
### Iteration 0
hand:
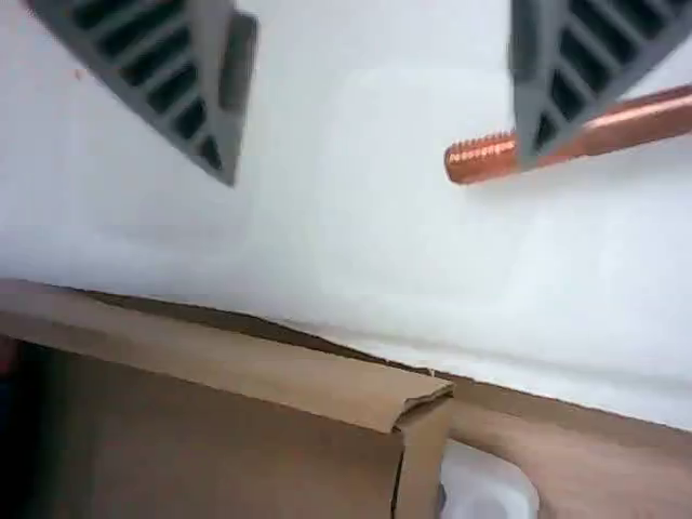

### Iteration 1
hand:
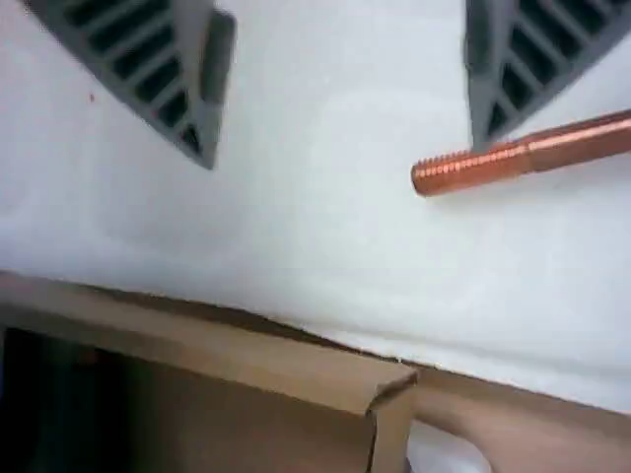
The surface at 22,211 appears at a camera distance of 0.191 m.
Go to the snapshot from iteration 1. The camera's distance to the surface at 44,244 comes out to 0.193 m.
